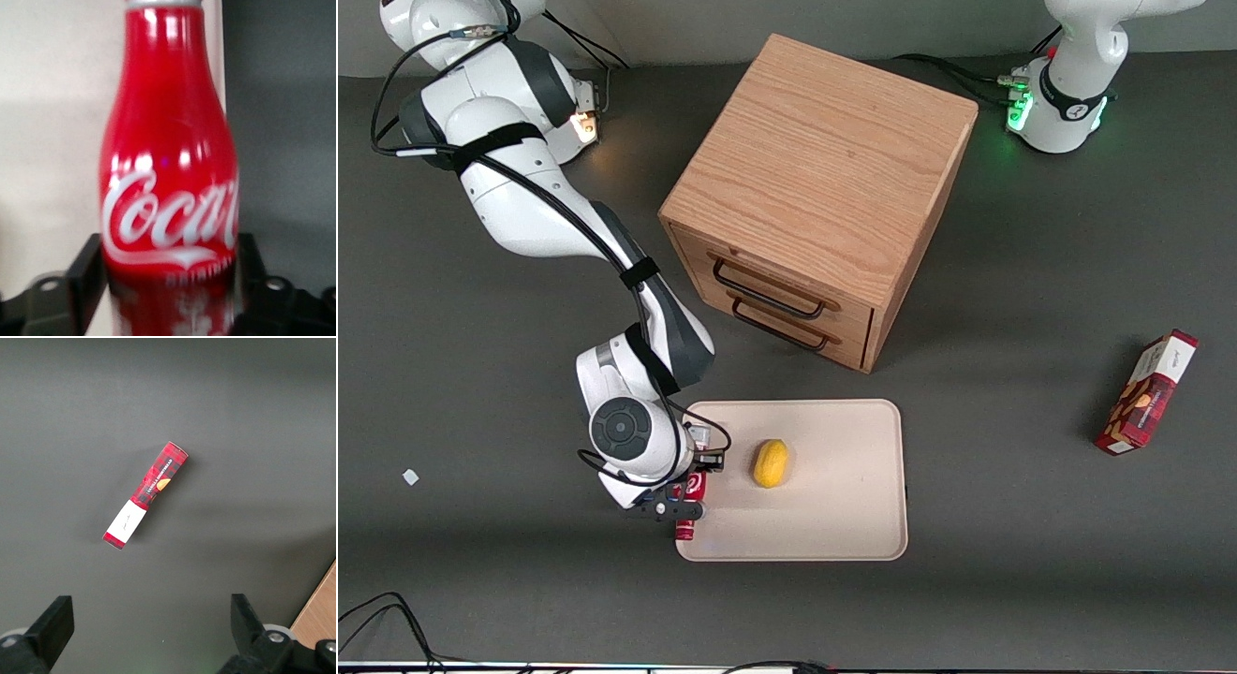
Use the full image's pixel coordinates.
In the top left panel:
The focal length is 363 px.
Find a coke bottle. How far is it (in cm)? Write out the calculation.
Location: (168, 154)
Edge pixels: (102, 144), (233, 144)
Size in pixels = 233 − 102 = 131 px
True size ≈ 4.1 cm
Depth = focal length × true size ÷ size in pixels = 363 × 4.1 ÷ 131 = 11.4 cm
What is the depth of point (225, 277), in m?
0.119
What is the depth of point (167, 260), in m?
0.109
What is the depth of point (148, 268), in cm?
10.9
